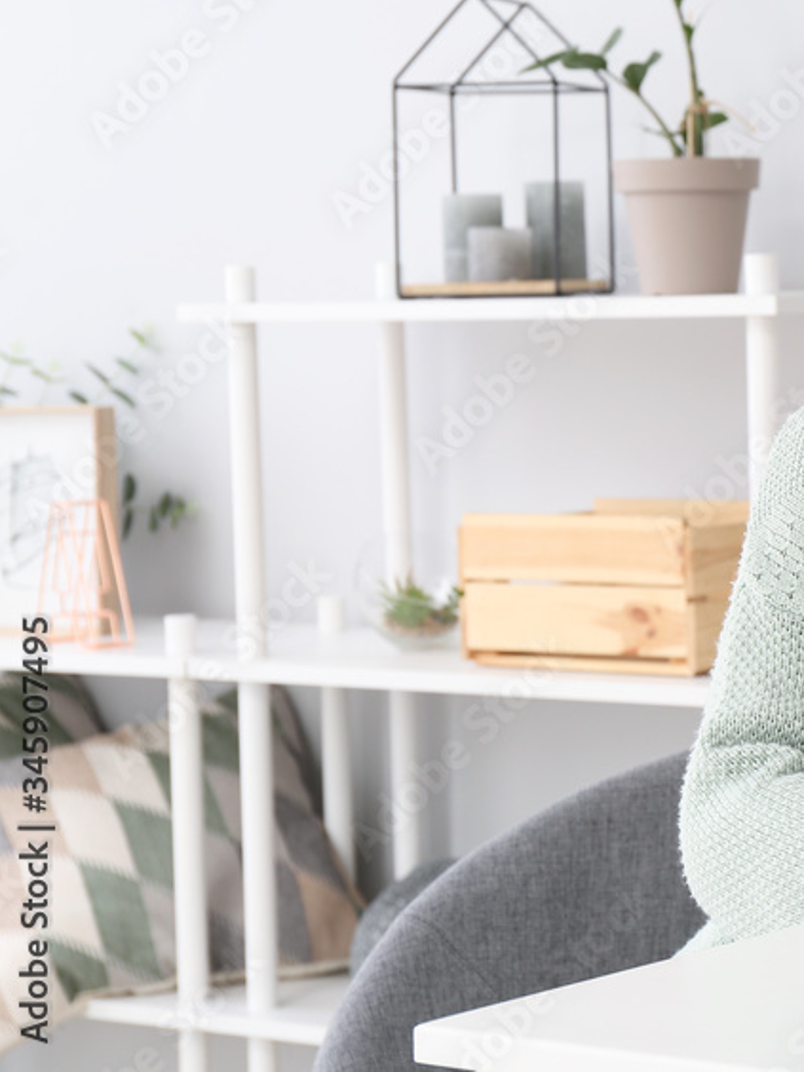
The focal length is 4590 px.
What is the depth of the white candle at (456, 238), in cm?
386.2
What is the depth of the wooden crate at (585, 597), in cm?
374.6
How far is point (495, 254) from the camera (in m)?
3.839
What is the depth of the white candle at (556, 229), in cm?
385.6
